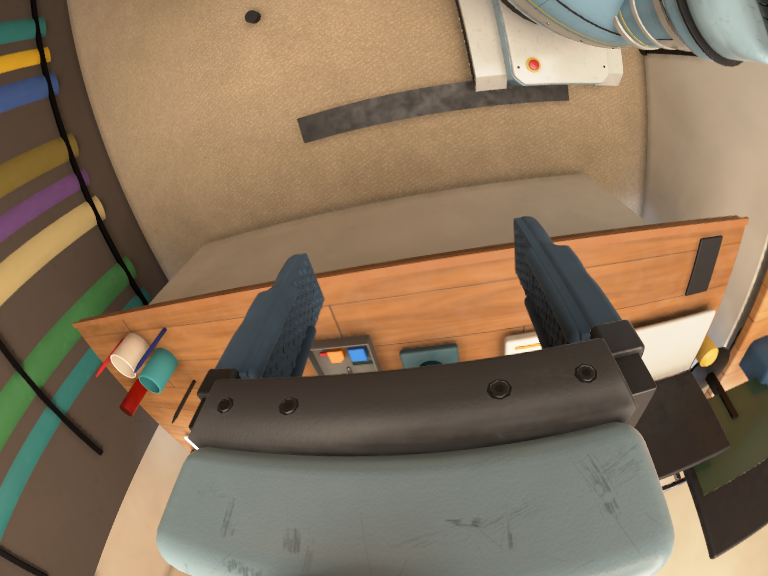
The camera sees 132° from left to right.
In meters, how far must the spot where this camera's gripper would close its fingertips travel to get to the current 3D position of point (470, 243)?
0.729

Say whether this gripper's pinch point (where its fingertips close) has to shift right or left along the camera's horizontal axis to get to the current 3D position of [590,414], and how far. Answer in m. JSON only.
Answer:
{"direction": "right", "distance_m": 0.023}

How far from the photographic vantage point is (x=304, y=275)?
5.82 inches

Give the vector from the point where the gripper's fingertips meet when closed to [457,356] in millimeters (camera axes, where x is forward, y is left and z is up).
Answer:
(504, -136, -152)

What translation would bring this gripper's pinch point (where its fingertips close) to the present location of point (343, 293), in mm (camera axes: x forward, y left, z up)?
(460, 88, -23)

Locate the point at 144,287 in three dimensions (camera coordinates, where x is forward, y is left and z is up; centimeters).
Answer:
(140.3, 122.6, 0.3)

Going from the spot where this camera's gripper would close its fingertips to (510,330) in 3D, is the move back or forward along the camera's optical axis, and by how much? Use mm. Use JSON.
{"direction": "forward", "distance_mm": 484}

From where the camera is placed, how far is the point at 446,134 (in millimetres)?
1097

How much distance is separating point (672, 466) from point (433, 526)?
0.852 m

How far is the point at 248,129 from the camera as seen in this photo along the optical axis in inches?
44.10

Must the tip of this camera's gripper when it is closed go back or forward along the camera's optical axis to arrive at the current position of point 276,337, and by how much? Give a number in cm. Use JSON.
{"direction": "back", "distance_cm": 4.3}

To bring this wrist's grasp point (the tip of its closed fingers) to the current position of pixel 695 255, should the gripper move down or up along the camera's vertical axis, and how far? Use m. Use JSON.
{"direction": "up", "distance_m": 0.057}

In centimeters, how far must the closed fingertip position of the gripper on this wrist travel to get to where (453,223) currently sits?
84.9

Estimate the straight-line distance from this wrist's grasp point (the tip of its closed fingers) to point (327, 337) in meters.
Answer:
0.558

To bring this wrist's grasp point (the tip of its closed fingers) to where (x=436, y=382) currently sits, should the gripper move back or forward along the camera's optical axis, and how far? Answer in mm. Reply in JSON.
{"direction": "back", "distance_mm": 89}

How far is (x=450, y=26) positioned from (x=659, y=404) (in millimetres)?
1293

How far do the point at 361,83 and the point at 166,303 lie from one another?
93.2cm

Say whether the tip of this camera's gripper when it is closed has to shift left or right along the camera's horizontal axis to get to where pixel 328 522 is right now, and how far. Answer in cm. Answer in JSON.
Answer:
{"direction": "left", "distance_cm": 2.2}

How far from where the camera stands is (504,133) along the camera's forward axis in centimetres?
107.0

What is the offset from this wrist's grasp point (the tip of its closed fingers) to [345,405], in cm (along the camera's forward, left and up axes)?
(-8.9, 2.1, -3.6)
